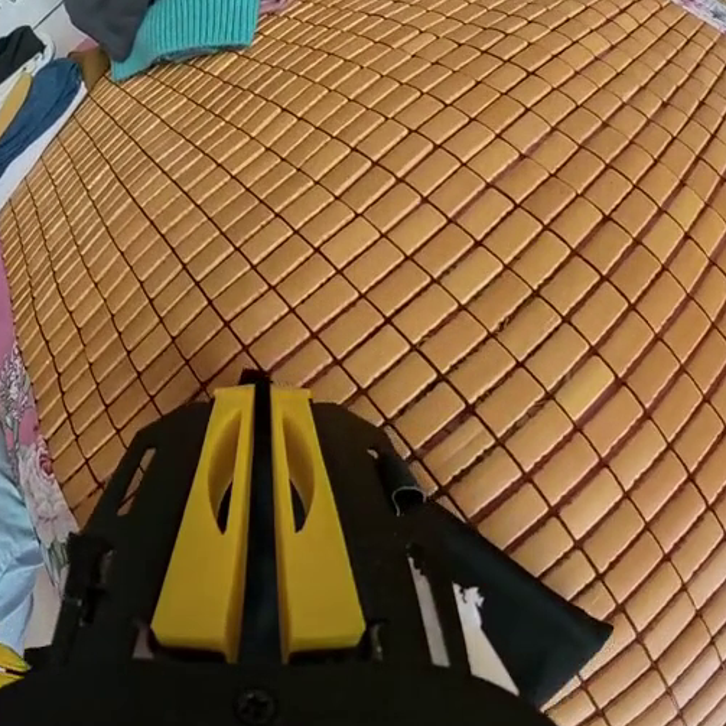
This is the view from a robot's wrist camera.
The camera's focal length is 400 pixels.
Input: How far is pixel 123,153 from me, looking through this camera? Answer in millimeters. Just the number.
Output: 362
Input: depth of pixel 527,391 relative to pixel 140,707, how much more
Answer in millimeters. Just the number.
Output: 185
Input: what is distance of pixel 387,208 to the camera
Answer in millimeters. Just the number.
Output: 267
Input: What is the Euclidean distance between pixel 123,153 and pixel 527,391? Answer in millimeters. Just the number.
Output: 450
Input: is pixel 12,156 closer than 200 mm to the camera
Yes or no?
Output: no
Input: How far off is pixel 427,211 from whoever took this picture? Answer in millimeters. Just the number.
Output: 262
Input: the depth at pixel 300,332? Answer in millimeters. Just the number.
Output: 252
